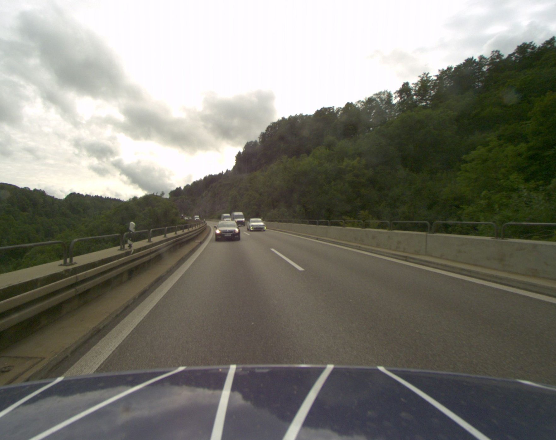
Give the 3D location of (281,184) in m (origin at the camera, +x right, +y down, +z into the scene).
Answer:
(0.19, -7.92, 65.12)

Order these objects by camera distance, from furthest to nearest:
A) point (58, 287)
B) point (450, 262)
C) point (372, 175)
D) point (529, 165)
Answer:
point (372, 175) → point (529, 165) → point (450, 262) → point (58, 287)

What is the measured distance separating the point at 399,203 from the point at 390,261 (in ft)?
155

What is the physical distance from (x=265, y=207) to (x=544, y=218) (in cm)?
5017

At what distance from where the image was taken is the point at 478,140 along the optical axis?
69143mm

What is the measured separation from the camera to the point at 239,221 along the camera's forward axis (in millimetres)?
53873

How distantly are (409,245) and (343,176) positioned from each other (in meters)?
57.9

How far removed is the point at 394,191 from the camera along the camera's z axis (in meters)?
58.0

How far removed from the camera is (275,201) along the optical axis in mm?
62545

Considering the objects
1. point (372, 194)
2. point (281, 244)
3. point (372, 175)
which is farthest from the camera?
point (372, 175)

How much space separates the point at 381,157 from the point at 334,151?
37.6 feet

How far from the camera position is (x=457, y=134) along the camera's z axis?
78453 millimetres

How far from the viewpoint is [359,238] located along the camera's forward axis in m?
15.0

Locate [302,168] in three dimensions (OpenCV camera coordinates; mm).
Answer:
(4987, -11418, 66408)

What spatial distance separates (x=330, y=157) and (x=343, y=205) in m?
24.3

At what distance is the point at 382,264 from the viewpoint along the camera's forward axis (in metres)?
10.0

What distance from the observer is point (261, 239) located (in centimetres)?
2037

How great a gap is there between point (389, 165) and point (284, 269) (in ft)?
226

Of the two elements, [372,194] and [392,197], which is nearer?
[392,197]

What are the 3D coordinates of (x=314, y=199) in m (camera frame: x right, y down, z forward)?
(6.83, -4.20, 60.08)

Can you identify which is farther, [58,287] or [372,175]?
[372,175]

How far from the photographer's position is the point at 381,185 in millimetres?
67106
